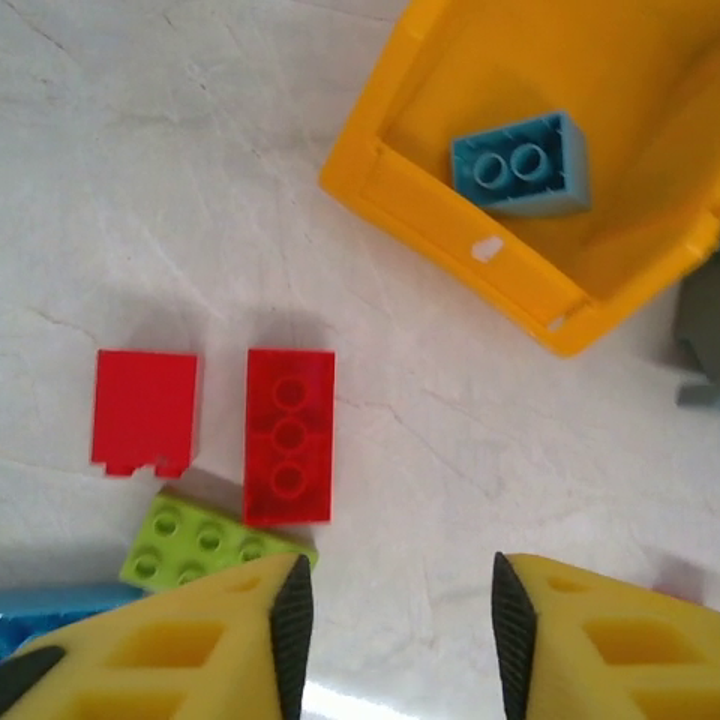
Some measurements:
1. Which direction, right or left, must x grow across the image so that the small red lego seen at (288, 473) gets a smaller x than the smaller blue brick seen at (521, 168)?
right
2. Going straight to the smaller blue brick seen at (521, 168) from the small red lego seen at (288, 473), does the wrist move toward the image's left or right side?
right
